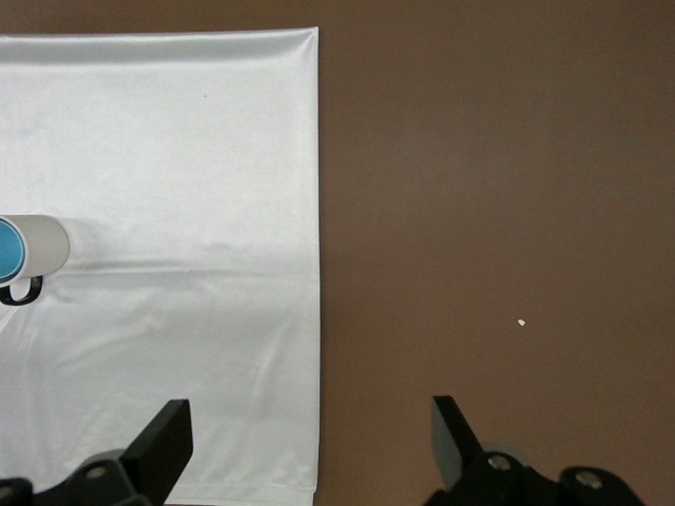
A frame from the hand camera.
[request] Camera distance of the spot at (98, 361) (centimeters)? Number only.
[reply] 61.7
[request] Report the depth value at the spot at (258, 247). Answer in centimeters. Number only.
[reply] 58.8
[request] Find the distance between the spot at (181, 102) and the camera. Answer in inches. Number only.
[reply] 22.3
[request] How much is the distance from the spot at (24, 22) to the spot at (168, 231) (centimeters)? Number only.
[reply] 34.3
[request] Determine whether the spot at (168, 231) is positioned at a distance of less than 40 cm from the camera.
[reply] nope
